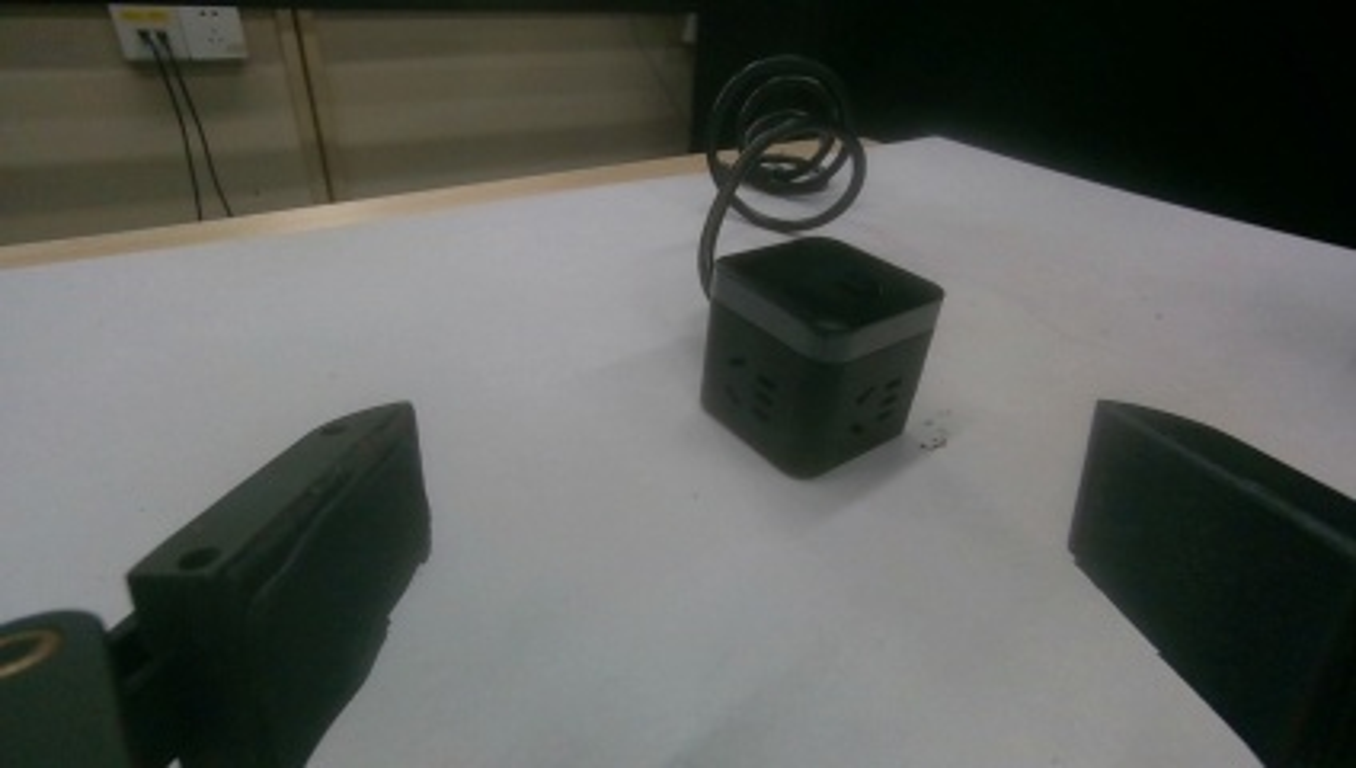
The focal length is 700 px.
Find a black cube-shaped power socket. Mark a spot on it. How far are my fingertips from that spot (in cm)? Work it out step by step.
Where the fingertips would meet: at (737, 430), depth ≈ 11.4 cm
Black cube-shaped power socket: at (820, 328), depth ≈ 20.1 cm
Ahead = object depth - fingertip depth = 20.1 - 11.4 = 8.7 cm
Right of the fingertips ≈ 3.1 cm
Down from the fingertips ≈ -2.4 cm
Distance = √(ahead² + right² + down²) = √(8.7² + 3.1² + (-2.4)²) = 9.5 cm
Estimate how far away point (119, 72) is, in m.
1.085
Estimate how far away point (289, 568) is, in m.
0.062
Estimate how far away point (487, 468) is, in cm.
22.3
